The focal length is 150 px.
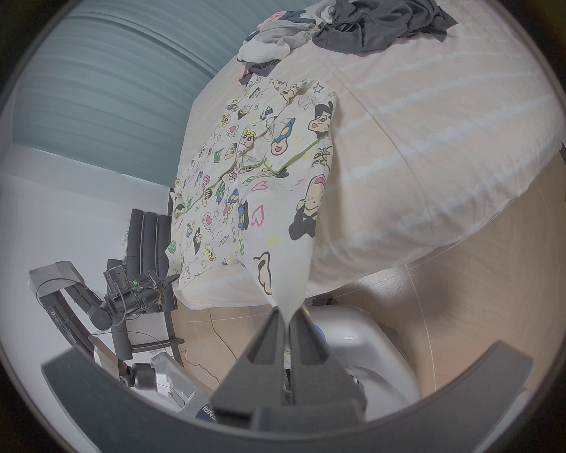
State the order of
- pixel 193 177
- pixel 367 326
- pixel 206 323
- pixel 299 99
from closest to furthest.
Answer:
pixel 299 99
pixel 367 326
pixel 193 177
pixel 206 323

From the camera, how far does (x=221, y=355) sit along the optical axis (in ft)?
2.933

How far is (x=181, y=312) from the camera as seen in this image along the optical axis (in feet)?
4.462

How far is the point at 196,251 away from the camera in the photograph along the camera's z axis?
34.5cm

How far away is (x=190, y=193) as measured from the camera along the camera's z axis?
45.3 centimetres

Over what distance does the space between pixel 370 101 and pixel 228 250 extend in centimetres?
34.3

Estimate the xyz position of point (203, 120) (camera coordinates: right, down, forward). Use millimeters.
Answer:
(-372, -499, 582)

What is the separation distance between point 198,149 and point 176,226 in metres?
0.312

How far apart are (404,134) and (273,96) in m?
0.264

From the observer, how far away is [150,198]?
1611 millimetres

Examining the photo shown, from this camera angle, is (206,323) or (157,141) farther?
(157,141)

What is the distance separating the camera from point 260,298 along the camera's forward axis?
0.276 meters

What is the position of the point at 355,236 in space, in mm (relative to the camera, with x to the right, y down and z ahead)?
(86, 12, 171)

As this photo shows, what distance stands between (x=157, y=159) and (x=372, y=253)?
229.0 cm

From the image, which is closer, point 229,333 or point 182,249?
point 182,249

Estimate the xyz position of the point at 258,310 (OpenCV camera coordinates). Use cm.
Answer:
(-13.1, 46.3, 77.8)

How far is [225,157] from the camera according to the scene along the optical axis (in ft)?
1.129

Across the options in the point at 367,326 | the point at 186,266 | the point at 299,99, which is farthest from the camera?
the point at 186,266

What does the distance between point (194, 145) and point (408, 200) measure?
2.449ft

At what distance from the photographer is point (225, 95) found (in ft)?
1.644

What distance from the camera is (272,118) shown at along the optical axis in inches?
10.46

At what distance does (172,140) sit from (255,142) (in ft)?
5.959

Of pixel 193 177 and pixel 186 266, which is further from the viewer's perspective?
pixel 193 177
